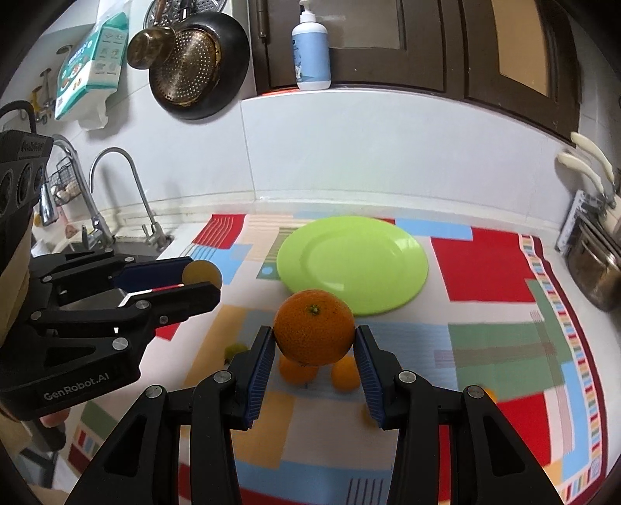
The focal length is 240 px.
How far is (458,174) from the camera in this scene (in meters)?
0.35

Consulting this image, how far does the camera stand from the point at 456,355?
22.2 cm

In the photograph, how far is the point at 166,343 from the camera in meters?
0.26

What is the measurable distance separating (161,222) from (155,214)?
0.03m

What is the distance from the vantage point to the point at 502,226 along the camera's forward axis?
1.203 feet

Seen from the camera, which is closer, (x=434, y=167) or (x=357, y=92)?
(x=357, y=92)

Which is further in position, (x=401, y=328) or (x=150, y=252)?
(x=150, y=252)

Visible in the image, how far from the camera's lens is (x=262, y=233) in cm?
43.1

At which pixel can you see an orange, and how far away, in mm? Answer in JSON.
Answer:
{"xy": [313, 327], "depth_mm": 101}

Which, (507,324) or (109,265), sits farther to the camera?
(507,324)

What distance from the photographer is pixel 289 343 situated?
104mm

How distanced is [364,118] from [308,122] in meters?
0.09

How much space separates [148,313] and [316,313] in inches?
2.96

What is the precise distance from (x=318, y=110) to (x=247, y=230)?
25.4cm

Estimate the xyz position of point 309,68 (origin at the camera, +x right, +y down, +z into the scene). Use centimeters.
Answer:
(-0.7, -32.0, 28.6)

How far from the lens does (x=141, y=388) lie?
20.2cm

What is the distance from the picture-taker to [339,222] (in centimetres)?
41.1

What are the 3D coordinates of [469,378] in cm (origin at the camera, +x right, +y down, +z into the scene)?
(16.7, 12.0, 19.7)
